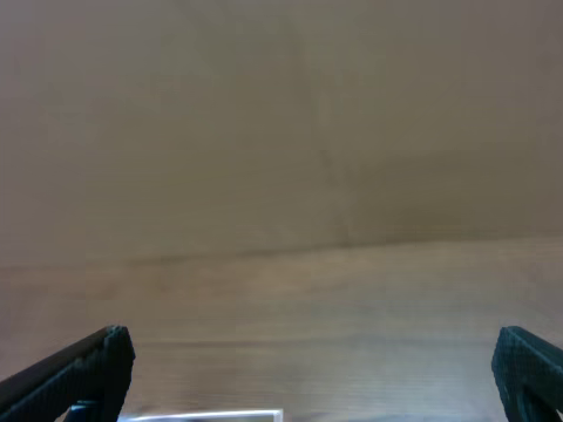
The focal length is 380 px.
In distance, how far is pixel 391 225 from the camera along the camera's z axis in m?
0.57

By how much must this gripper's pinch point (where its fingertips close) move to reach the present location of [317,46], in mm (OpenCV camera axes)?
(29, -196, 275)

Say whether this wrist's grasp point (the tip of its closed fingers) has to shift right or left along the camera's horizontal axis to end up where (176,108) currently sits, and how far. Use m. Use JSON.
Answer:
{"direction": "left", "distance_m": 0.128}

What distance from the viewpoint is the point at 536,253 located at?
52.1 centimetres

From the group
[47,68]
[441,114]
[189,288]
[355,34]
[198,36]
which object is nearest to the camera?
[355,34]

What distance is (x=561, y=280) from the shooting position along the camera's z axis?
0.49 metres

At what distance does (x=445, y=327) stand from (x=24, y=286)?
2.634ft

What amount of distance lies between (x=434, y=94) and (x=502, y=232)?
0.916 feet

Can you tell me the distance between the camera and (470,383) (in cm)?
44.3

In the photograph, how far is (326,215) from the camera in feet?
1.88

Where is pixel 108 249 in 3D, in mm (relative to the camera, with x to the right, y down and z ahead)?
(-321, 71, 732)

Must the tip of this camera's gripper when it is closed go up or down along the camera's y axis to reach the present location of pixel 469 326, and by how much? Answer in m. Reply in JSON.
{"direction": "down", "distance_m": 0.118}

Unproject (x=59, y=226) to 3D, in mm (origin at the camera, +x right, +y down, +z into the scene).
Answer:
(-388, 28, 691)

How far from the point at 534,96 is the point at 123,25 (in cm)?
42.3

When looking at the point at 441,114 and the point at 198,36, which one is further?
the point at 441,114

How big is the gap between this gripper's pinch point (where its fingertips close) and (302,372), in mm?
462

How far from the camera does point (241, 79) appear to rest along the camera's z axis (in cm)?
41.2

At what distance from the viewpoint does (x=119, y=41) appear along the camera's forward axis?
0.40m

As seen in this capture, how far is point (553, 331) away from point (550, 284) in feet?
0.22

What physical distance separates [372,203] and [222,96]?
0.25 m

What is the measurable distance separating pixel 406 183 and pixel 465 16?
0.715ft

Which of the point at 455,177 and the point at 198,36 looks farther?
the point at 455,177

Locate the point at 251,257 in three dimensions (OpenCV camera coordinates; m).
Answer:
(-0.051, 0.081, 0.674)

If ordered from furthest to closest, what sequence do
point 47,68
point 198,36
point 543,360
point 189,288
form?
1. point 189,288
2. point 47,68
3. point 198,36
4. point 543,360

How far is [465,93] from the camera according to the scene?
0.39 metres

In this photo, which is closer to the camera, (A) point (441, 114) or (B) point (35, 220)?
(A) point (441, 114)

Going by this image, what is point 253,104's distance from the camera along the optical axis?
436mm
